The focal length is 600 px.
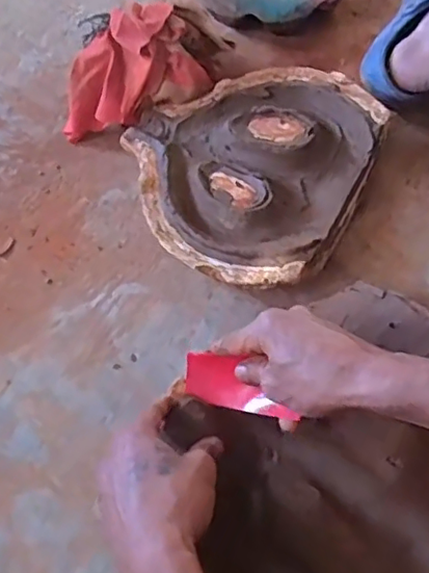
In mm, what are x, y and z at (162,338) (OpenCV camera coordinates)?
(-51, 50, 589)

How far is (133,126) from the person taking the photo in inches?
27.01

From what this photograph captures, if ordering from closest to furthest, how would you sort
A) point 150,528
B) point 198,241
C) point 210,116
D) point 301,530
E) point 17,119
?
point 150,528, point 301,530, point 198,241, point 210,116, point 17,119

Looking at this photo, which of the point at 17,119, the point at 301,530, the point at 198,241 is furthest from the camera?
the point at 17,119

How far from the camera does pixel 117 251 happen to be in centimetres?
64.6

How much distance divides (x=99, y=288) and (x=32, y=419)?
5.70 inches

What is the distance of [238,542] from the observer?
1.464 feet

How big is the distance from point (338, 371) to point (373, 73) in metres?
0.411

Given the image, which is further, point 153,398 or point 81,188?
point 81,188

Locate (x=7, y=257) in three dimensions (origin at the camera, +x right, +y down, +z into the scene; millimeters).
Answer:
(-224, -32, 653)

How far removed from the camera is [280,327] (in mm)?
439

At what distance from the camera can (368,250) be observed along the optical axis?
61.9 cm

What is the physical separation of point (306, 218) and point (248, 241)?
62mm

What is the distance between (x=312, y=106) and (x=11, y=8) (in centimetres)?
50.4

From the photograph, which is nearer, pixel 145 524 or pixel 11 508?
pixel 145 524

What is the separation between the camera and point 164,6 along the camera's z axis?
65.0 cm

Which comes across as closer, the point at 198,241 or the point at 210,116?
the point at 198,241

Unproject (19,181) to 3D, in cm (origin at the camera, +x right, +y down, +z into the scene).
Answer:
(-22.9, -12.3, 70.1)

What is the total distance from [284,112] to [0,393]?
1.325ft

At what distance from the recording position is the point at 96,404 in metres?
0.563

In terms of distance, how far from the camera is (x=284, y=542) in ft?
1.452

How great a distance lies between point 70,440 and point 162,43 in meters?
0.422

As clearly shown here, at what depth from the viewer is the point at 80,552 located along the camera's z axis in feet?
1.616
